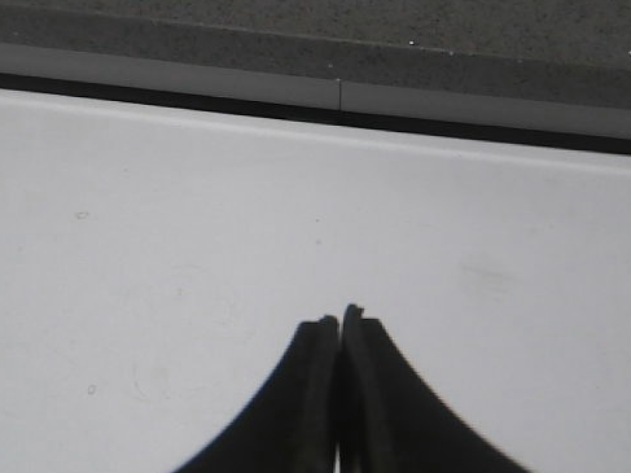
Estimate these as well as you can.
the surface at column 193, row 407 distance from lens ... 0.414 meters
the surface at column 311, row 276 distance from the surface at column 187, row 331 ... 0.094 meters
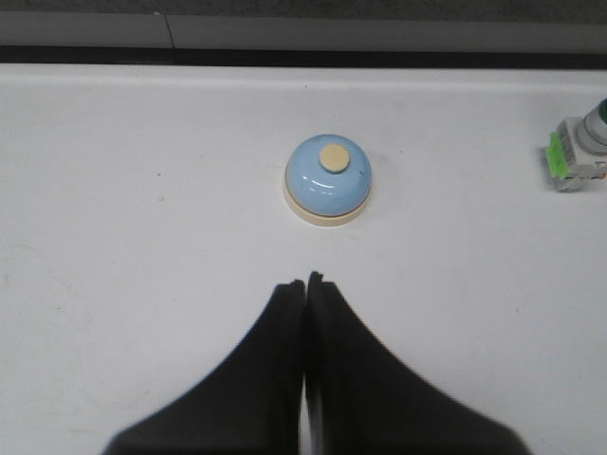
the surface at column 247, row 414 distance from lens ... 0.062 meters
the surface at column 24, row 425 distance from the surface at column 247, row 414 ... 0.276 meters
